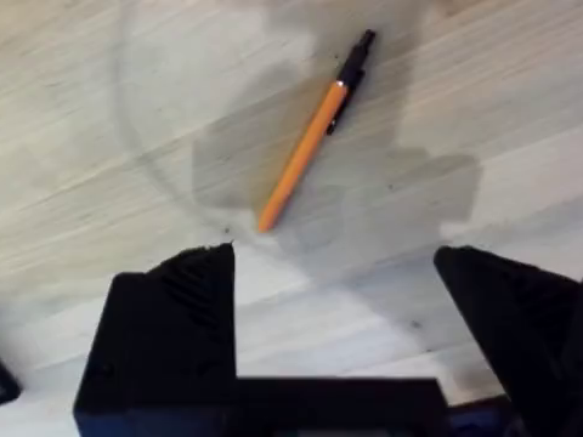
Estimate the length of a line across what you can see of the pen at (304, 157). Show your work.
Actual span ~ 14.4 cm
Edges: (262, 231), (375, 33)
Span in the image = sqrt((375 - 262)**2 + (231 - 33)**2) = 228 px
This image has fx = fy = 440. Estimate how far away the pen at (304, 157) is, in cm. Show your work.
Distance = focal length * actual span / span in the image = 440 * 14.4 / 228 = 27.8 cm
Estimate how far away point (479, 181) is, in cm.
28.8
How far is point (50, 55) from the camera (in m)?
0.294
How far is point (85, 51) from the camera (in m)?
0.290
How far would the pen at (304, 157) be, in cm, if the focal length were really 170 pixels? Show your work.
Distance = focal length * actual span / span in the image = 170 * 14.4 / 228 = 10.7 cm
